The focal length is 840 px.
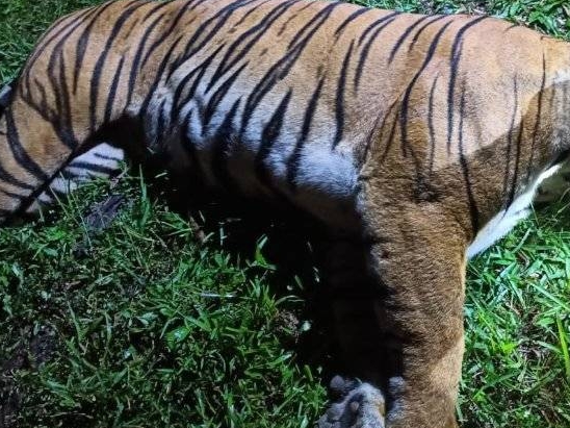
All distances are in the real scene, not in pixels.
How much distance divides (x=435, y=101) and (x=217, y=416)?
815 millimetres

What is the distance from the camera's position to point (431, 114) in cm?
175

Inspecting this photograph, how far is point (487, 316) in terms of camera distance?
178 centimetres

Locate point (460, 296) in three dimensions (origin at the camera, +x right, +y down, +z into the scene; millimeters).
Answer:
(366, 171, 1738)

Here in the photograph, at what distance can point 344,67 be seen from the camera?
183 cm

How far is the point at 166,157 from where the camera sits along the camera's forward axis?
6.32 feet

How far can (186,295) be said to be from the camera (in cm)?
185

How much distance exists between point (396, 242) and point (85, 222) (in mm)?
703

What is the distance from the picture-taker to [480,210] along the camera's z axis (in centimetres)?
174

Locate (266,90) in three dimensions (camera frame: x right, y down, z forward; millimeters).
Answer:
(-41, -280, 1879)

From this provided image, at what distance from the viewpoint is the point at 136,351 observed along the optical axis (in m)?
1.85

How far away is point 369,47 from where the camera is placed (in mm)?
1830

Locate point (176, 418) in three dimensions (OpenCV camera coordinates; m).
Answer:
(-0.23, 0.44, 1.82)

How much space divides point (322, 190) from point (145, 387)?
57cm

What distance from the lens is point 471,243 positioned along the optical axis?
1.75m

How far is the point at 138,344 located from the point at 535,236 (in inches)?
35.0

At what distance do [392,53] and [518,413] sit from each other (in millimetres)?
814

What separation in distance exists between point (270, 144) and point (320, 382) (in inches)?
20.7
